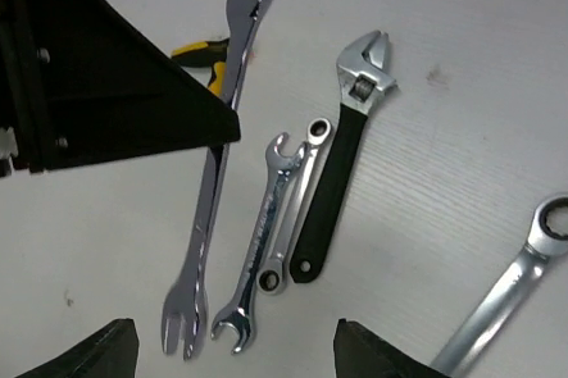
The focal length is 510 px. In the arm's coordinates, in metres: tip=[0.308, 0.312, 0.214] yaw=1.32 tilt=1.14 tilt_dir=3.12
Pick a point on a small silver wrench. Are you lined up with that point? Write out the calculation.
Small silver wrench: at (546, 244)
Going straight down, the gripper lands at: (379, 358)
Offset right in the image ≈ 0.103 m
Offset up in the image ≈ 0.062 m
Image right, in the arm's axes = (cos(yaw), sin(yaw)) = (cos(1.32), sin(1.32)) = (0.248, 0.969)
Image up, in the arm's axes = (-sin(yaw), cos(yaw)) = (-0.969, 0.248)
Move = offset right × image right + offset up × image up = 0.103 × (0.248, 0.969) + 0.062 × (-0.969, 0.248) = (-0.035, 0.115) m
Goal = tip + move = (0.308, 0.312) + (-0.035, 0.115) = (0.273, 0.427) m
Length of the move = √((-0.035)² + 0.115²) = 0.120 m
Lined up (within 0.02 m)? 0.120 ≥ 0.02, so no
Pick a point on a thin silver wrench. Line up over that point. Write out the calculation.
Thin silver wrench: at (183, 306)
Going straight down, the gripper lands at: (379, 358)
Offset right in the image ≈ -0.151 m
Offset up in the image ≈ 0.045 m
Image right, in the arm's axes = (cos(yaw), sin(yaw)) = (cos(1.32), sin(1.32)) = (0.248, 0.969)
Image up, in the arm's axes = (-sin(yaw), cos(yaw)) = (-0.969, 0.248)
Move = offset right × image right + offset up × image up = -0.151 × (0.248, 0.969) + 0.045 × (-0.969, 0.248) = (-0.081, -0.135) m
Goal = tip + move = (0.308, 0.312) + (-0.081, -0.135) = (0.227, 0.177) m
Length of the move = √((-0.081)² + (-0.135)²) = 0.157 m
Lined up before the move (within 0.02 m)? 0.157 ≥ 0.02, so no
